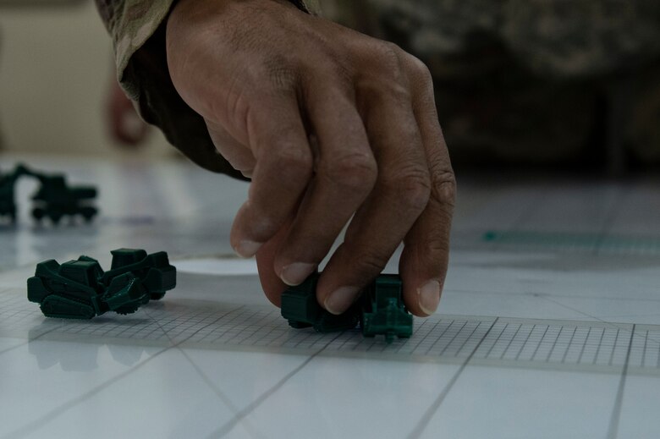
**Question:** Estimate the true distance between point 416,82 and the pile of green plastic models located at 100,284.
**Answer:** ~13.8 cm.

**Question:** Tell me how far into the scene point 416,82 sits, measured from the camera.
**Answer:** ~47.9 cm.

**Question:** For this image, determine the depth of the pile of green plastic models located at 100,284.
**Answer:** ~50.2 cm.

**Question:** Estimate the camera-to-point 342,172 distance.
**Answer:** ~43.4 cm.

